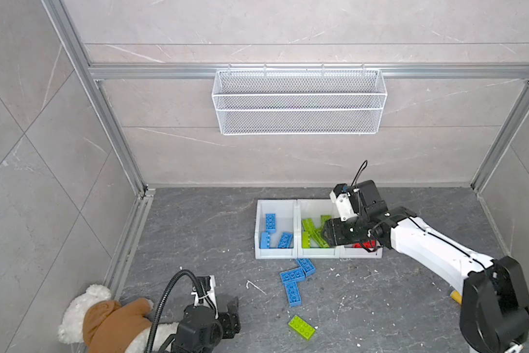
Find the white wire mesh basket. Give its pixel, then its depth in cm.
(353, 106), 90.0 cm
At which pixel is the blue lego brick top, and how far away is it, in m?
(308, 267), 1.005 m
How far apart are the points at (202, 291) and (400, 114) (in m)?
0.761
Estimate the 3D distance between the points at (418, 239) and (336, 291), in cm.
40.6
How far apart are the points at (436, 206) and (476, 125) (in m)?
0.280
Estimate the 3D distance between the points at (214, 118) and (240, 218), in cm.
35.0
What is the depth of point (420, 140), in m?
1.121
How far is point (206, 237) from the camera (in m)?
1.098
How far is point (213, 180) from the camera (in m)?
1.260
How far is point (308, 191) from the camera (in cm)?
121.8
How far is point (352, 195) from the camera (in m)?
0.761
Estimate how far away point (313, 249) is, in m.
1.037
